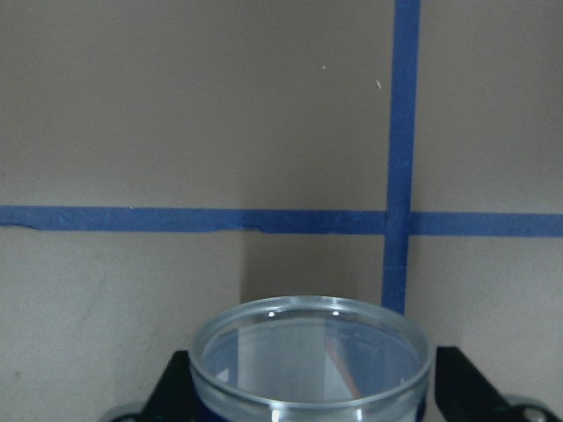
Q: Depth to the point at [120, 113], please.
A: Approximately 6 inches.
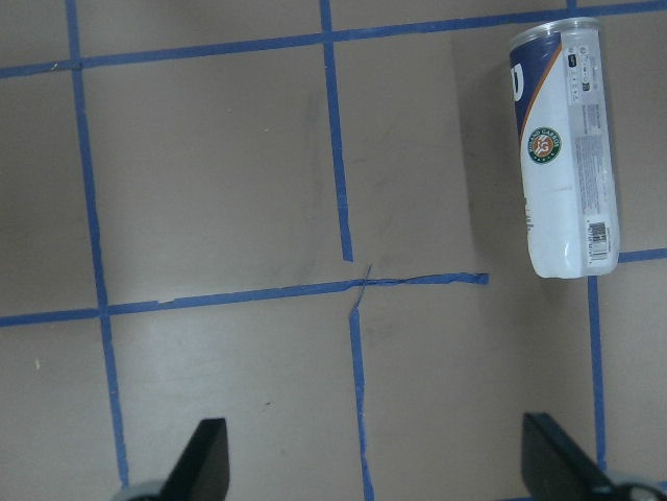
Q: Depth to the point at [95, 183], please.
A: Approximately 19 inches.
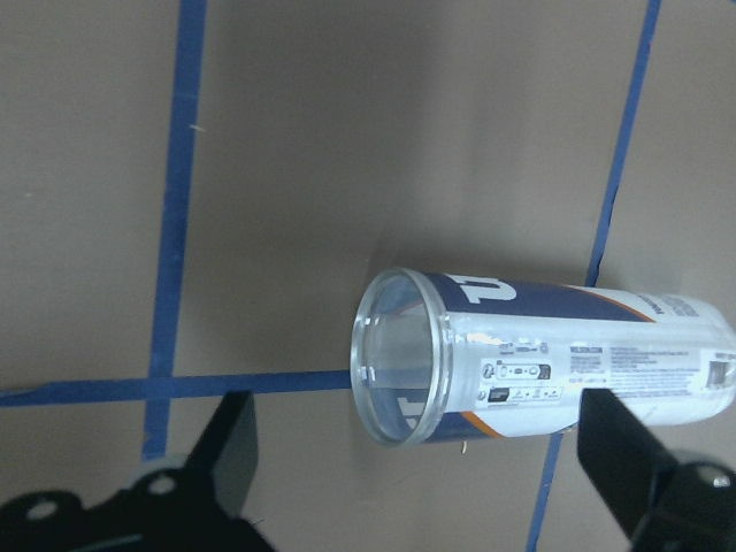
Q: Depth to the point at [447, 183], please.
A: Approximately 11 inches.
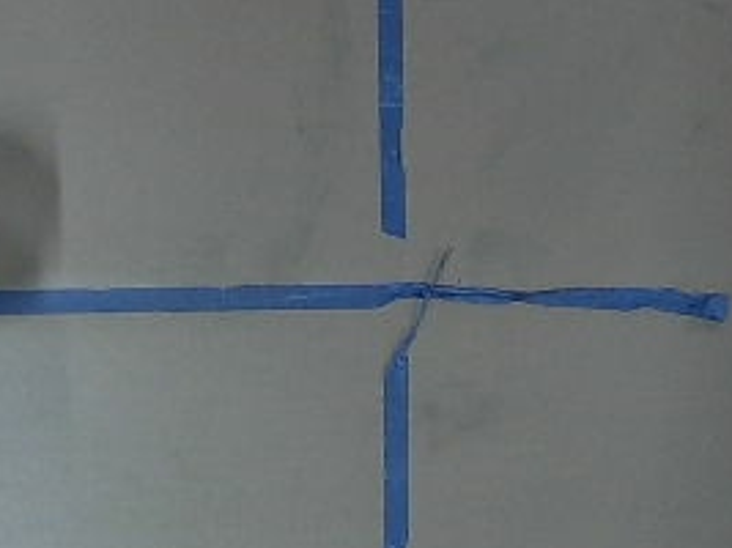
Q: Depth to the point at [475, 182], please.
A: Approximately 21 inches.
